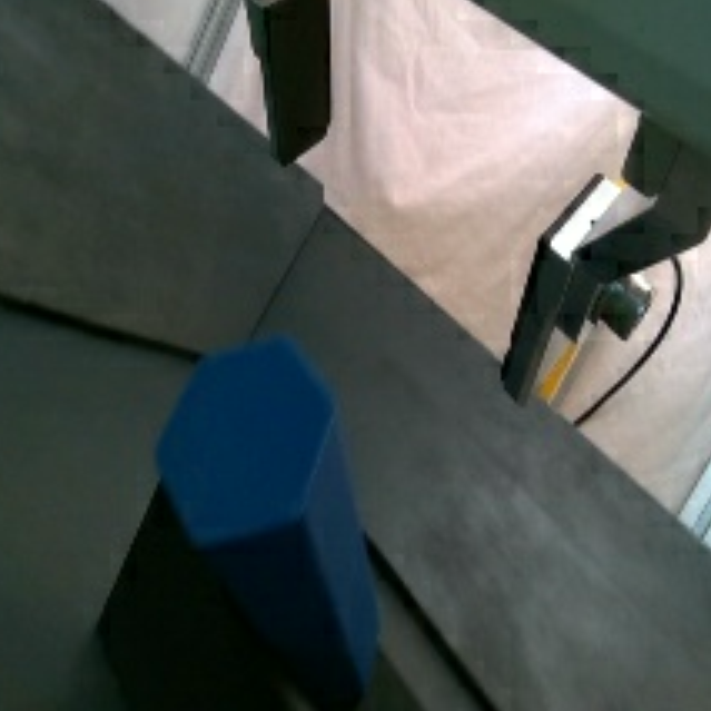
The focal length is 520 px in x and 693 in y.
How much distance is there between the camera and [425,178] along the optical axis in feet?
2.20

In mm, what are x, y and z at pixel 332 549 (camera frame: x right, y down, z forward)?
(-7, 43, 157)

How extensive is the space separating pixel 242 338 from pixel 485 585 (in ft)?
0.93

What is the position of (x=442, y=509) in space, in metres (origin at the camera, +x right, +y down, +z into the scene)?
(0.070, 0.093, 0.423)

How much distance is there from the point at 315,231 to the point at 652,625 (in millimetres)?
444

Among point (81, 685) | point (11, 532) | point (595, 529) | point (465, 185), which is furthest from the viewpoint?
point (465, 185)

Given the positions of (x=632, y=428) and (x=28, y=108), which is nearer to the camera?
(x=28, y=108)

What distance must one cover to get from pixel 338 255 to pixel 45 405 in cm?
35.2

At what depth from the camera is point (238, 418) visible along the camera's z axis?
144mm

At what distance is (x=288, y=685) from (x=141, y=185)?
36.3cm

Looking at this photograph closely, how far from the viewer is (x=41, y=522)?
24.0 cm

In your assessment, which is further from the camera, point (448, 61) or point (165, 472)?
point (448, 61)

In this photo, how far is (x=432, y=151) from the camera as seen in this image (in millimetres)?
674

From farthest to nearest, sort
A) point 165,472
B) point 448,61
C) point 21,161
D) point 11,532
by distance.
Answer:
1. point 448,61
2. point 21,161
3. point 11,532
4. point 165,472

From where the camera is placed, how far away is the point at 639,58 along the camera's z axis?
2.67 inches

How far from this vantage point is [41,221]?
0.37 meters

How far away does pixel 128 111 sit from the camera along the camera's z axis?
1.424 feet

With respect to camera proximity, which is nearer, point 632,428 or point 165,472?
point 165,472

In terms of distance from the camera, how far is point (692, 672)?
1.159 ft

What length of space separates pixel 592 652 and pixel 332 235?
0.41m

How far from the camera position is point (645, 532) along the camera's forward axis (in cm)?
41.1

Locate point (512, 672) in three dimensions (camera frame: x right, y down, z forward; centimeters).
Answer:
(10.7, 16.3, 35.5)

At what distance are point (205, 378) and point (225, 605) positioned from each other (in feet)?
0.22
